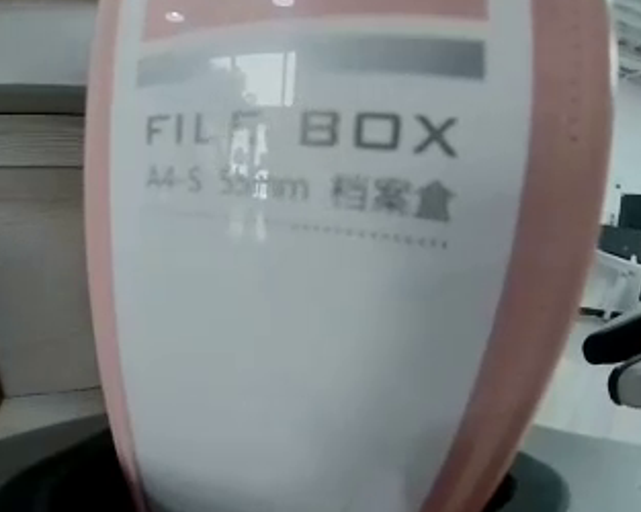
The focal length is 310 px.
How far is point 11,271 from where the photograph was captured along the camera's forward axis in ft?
0.78

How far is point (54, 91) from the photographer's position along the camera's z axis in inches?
6.35

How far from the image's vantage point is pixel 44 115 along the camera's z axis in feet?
0.72

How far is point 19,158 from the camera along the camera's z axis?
0.714 ft

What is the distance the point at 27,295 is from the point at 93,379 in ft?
0.45

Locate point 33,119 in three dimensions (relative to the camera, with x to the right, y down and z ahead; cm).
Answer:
(-27.6, -13.8, 21.4)

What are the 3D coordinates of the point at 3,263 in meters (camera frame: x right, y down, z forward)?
(-0.337, 0.006, 0.231)

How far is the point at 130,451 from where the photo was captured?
2.92 inches

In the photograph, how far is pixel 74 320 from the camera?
0.29 m

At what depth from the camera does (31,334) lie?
0.26 meters

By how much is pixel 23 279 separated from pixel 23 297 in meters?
0.02

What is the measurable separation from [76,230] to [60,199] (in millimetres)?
38

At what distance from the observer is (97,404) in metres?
0.30

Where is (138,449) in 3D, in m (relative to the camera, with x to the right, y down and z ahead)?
(-0.053, 0.059, 0.073)

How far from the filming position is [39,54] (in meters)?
0.21
